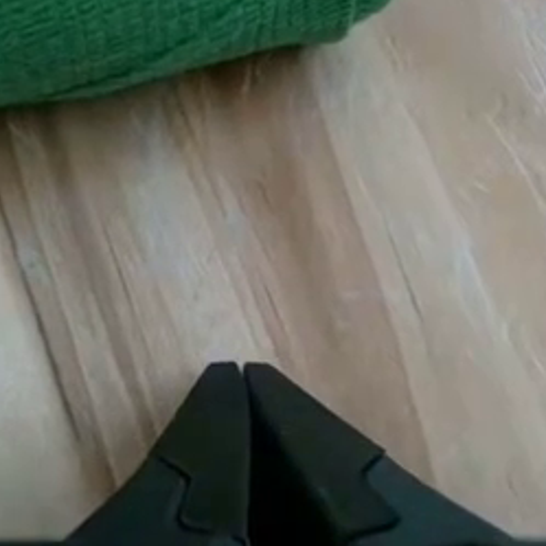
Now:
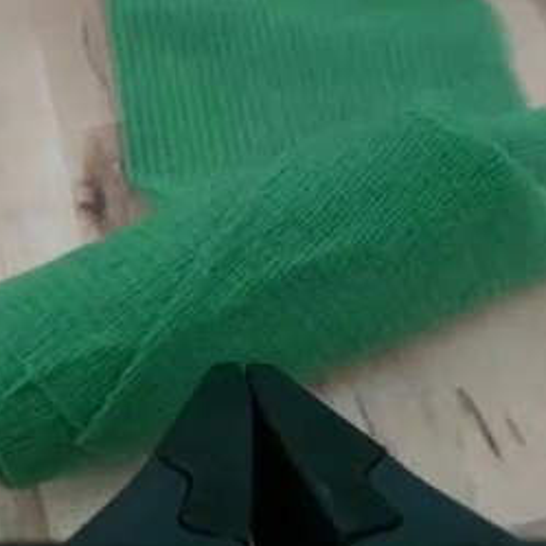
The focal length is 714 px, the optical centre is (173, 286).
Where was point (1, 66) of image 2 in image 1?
out of view
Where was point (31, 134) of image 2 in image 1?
out of view
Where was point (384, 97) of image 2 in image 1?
out of view
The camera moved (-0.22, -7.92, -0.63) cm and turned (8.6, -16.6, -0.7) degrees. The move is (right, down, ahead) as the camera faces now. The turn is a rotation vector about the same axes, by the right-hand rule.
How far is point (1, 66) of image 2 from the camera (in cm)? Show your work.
Same point in image 1: out of view, so can't triangulate
Depth by eye ≈ 19.1 cm
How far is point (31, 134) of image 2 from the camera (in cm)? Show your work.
Same point in image 1: out of view, so can't triangulate
Depth by eye ≈ 18.1 cm
